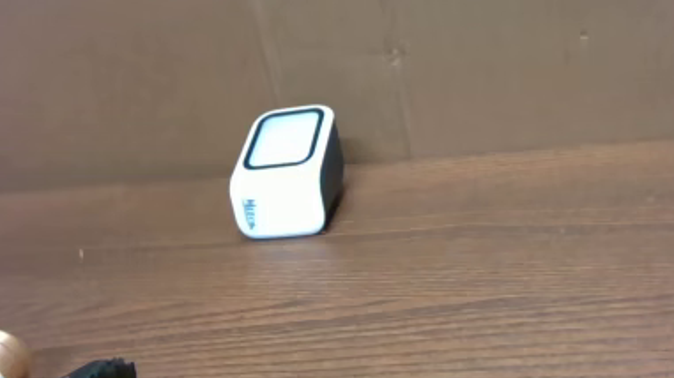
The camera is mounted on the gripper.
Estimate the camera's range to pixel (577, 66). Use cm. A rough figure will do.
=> In this image, the depth of pixel (577, 66) is roughly 55 cm.
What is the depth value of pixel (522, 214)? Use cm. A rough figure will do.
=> From where the picture was taken, pixel (522, 214) is about 49 cm away.
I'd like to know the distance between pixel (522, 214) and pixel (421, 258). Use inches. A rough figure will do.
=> Straight-line distance, pixel (522, 214) to pixel (421, 258): 4 in.
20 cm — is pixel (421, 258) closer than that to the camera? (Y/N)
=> N.
